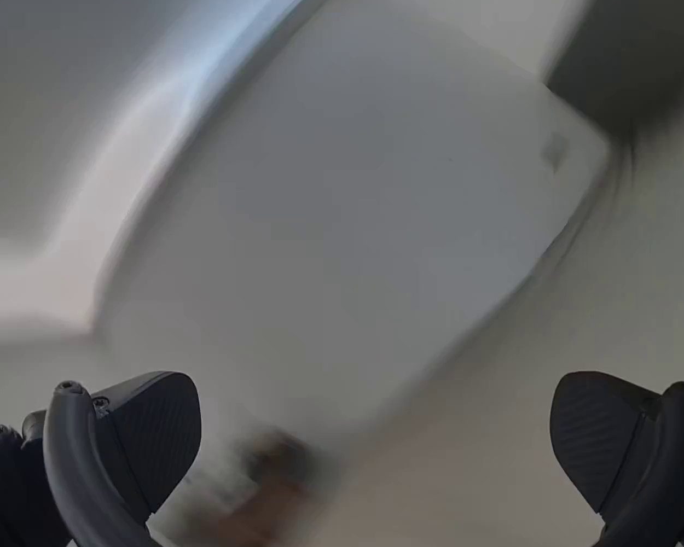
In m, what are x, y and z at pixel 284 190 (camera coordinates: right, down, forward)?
(-0.294, -0.407, 1.504)

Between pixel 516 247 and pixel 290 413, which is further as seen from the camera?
pixel 290 413

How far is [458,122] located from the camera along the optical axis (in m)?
1.26

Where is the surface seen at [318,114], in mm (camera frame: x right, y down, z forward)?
(-132, -797, 1427)

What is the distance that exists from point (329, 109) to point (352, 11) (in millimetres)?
653

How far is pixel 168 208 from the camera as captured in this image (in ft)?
5.60

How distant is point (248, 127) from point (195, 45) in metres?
0.68

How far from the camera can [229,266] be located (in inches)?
63.74

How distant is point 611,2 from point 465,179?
97.0cm

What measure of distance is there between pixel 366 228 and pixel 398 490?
106.9cm

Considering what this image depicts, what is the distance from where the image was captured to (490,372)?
859mm

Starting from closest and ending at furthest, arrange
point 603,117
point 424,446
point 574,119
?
1. point 424,446
2. point 603,117
3. point 574,119

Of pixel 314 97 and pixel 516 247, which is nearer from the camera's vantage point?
pixel 516 247

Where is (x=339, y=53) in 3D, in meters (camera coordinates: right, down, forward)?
(-0.040, -1.158, 1.369)

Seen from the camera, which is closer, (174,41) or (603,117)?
(603,117)

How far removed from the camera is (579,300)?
69.9cm

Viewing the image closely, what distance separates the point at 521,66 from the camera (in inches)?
44.71

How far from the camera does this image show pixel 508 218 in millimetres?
1253

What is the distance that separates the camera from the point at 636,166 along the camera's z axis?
0.77 m

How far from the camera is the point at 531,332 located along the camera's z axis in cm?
81.9

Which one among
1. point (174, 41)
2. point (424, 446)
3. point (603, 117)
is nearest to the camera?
point (424, 446)

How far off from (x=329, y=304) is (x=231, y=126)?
3.664ft

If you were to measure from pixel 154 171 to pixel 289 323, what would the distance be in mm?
1240
